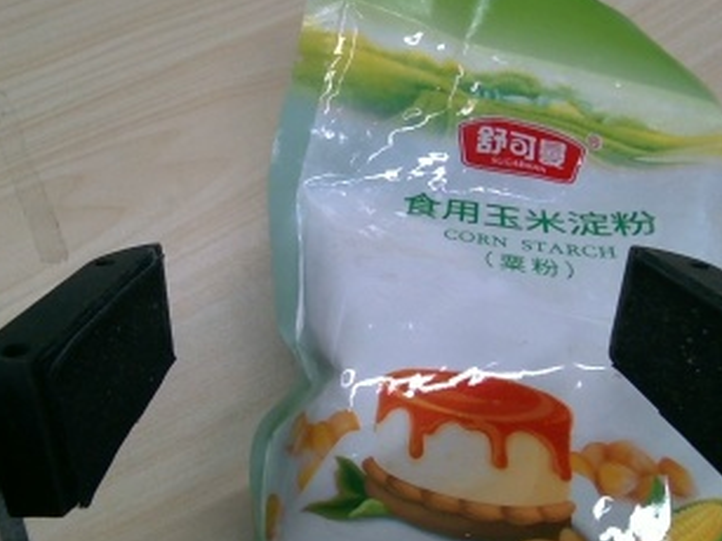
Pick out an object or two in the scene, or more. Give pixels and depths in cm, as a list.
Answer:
- starch bag [497,304]: 12.9 cm

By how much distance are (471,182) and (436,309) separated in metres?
0.052

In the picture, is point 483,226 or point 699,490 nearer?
point 699,490

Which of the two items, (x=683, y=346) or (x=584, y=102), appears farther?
(x=584, y=102)

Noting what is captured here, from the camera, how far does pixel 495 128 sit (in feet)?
0.537

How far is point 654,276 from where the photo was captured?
8.9cm

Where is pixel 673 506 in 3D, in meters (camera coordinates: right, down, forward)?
(0.063, 0.047, 0.103)

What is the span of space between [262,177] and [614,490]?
14.4cm

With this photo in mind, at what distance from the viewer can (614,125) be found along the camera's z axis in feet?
0.548

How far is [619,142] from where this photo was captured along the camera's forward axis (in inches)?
6.51

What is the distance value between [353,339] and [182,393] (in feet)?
0.228

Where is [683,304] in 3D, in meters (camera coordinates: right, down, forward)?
(0.052, 0.006, 0.083)

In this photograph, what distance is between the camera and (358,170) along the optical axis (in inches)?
6.17

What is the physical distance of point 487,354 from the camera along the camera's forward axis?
0.119m

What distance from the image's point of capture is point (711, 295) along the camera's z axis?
78 mm

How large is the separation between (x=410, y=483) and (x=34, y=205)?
16.5 cm

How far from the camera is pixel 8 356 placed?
0.064 metres

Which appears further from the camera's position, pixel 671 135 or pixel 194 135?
pixel 194 135
